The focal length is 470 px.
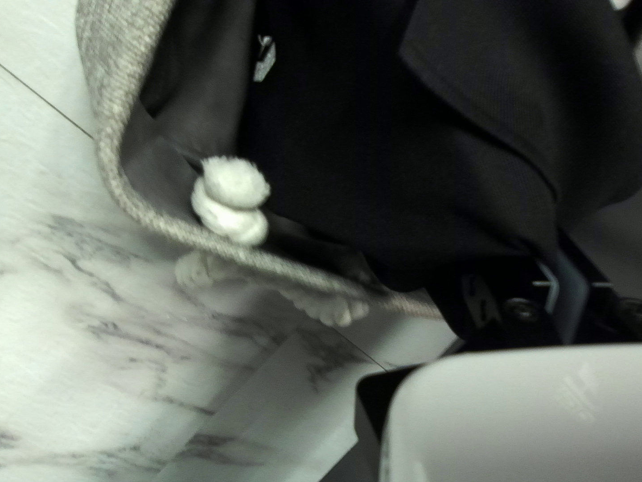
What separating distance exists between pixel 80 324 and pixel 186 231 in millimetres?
174

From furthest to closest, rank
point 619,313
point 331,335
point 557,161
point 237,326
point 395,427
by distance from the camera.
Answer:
point 331,335, point 237,326, point 557,161, point 619,313, point 395,427

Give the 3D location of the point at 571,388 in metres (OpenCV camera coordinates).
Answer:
(0.039, 0.023, 0.072)

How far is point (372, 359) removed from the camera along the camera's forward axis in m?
0.403

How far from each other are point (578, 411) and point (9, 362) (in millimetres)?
294

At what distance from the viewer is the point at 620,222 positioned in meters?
0.444

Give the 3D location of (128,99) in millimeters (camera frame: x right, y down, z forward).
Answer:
(-51, -37, 125)

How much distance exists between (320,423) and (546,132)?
34.4cm

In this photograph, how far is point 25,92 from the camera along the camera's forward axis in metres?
0.218

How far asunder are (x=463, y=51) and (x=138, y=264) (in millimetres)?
222

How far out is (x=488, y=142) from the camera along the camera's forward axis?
0.122 metres

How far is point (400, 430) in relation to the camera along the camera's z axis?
71mm

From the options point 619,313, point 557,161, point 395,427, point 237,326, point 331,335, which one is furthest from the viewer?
point 331,335

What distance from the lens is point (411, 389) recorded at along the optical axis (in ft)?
0.249

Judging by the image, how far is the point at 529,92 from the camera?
0.123m

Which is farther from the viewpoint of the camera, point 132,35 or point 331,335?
point 331,335

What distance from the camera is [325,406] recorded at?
0.401 m

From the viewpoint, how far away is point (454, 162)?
4.82 inches

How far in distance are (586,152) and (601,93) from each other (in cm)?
1.6

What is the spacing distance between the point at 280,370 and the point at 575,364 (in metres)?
0.303

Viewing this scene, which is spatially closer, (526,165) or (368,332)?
(526,165)

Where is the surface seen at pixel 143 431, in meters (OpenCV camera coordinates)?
(-0.123, 0.132, 0.327)

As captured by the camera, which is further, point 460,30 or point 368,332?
point 368,332
